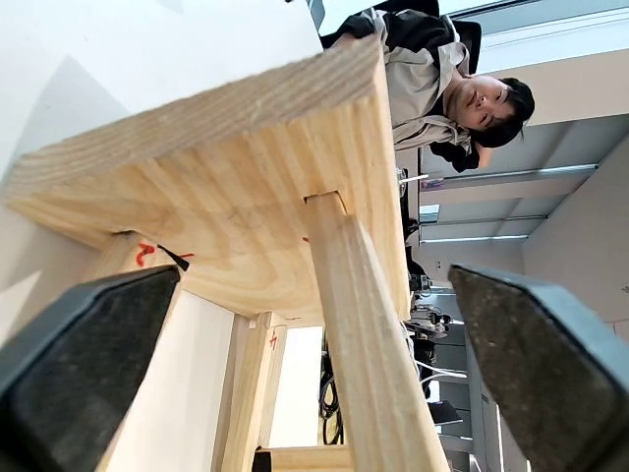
### The leg at pixel (364, 324): less than 3.1 centimetres from camera? Return a boolean.
false

### How far is the point at (352, 414) from me, looking through this camera?
~6.2 centimetres

### Compute the depth of the point at (369, 88) in camera coordinates.
~6.2 centimetres

### Looking at this photo, what's the depth of the point at (127, 347)?
~7.2 centimetres

### please estimate depth for the point at (365, 250)
~8.1 centimetres

### Depth reading at the point at (342, 84)?
~6.6 centimetres

### ok so the point at (89, 348) and the point at (8, 119), which one is further away from the camera in this shot
the point at (8, 119)

